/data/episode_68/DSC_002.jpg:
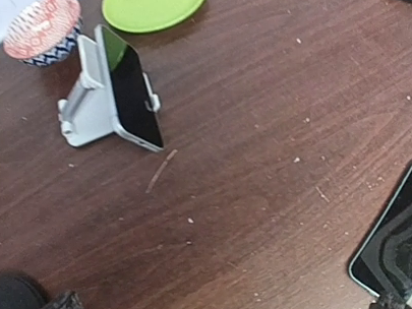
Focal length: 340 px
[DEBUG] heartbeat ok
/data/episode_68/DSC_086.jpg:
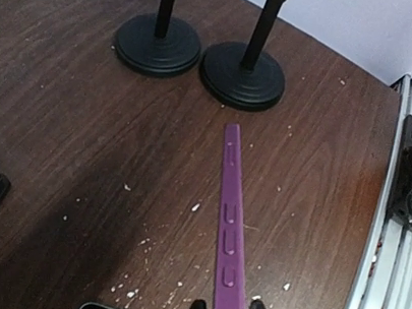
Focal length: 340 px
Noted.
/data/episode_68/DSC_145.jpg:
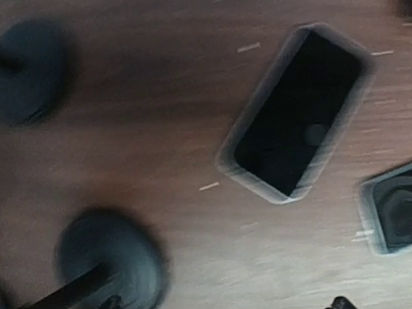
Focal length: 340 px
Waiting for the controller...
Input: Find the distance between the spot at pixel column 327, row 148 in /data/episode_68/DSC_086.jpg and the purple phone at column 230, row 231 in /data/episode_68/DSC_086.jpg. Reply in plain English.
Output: About 33 cm, straight-line.
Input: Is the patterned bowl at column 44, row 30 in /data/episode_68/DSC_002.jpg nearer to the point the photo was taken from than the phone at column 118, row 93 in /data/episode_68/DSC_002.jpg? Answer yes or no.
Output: No.
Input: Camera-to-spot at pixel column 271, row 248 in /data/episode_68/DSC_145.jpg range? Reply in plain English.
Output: Approximately 28 cm.
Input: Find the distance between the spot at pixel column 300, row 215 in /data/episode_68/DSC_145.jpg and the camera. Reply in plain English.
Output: Depth: 28 cm.
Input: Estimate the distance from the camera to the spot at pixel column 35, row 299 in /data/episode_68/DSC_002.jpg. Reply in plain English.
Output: About 30 cm.
